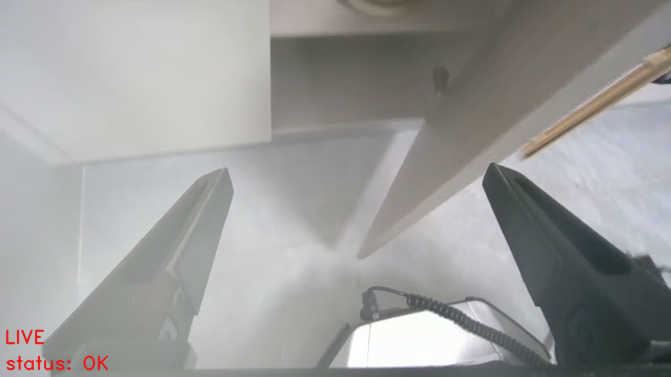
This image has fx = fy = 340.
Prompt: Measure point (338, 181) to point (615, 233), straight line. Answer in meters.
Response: 0.774 m

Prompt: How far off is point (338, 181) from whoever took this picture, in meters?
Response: 0.824 m

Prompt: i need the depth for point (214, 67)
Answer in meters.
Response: 0.464 m

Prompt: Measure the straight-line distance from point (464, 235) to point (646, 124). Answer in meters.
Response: 0.810 m

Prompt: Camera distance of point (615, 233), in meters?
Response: 0.912 m

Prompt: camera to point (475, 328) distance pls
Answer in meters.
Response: 0.542 m

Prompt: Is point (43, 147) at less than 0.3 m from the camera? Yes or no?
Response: no

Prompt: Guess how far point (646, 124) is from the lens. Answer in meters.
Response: 1.104 m

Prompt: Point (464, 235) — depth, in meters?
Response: 0.857 m

